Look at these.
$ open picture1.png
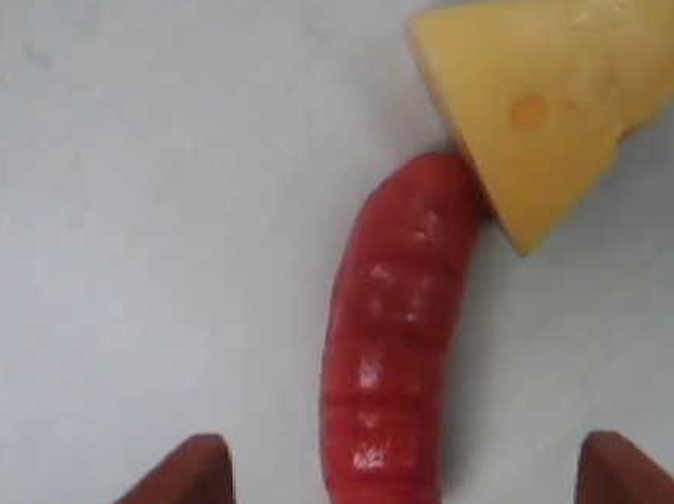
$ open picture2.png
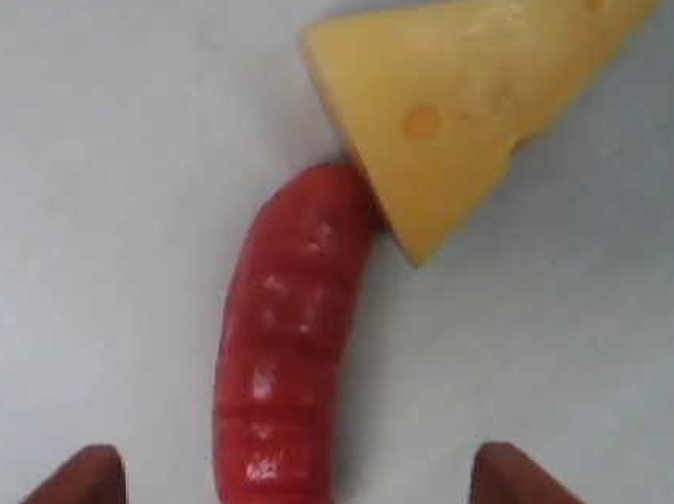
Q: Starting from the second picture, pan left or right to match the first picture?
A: left
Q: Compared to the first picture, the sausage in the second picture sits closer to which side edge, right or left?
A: left
